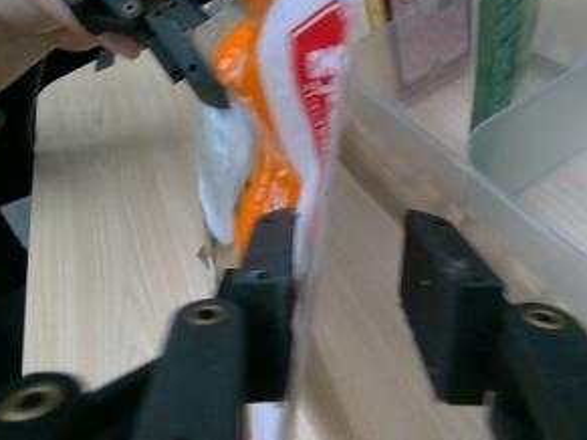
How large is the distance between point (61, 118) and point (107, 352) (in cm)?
29.9

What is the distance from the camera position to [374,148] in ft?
0.927

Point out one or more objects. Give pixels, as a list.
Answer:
- clear plastic divided box (585, 160)

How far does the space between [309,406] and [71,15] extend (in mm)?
202

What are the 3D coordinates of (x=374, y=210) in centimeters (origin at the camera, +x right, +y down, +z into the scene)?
(4.6, -0.5, 25.1)

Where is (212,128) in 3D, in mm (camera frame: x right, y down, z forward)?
(-32, -37, 175)

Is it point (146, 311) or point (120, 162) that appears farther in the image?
point (120, 162)

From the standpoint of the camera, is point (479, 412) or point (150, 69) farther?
point (150, 69)

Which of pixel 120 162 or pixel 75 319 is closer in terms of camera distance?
pixel 75 319

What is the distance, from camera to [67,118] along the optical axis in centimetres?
44.6

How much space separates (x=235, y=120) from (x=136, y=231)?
0.169 m

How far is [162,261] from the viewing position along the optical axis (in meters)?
0.279

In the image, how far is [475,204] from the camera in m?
0.203

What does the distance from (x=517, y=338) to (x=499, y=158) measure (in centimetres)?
15.9

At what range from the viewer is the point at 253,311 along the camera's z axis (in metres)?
0.073

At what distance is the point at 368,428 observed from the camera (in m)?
0.182

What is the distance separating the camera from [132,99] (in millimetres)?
428

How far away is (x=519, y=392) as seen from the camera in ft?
0.211
